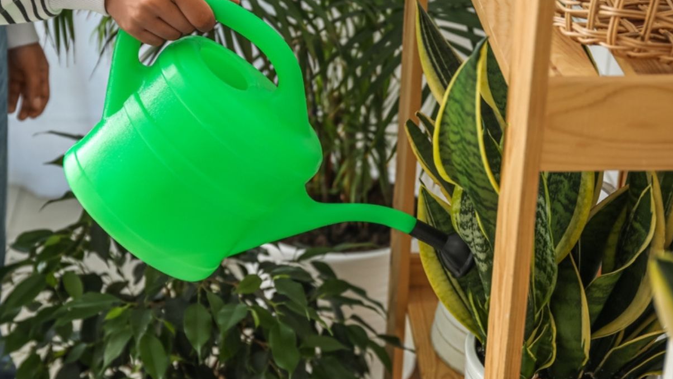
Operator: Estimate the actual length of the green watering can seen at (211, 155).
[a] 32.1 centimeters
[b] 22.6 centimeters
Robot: [a] 32.1 centimeters
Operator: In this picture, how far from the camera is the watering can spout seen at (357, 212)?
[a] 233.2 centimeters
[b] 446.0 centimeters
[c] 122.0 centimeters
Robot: [c] 122.0 centimeters
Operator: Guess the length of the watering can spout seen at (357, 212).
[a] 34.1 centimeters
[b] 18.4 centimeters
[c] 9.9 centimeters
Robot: [b] 18.4 centimeters
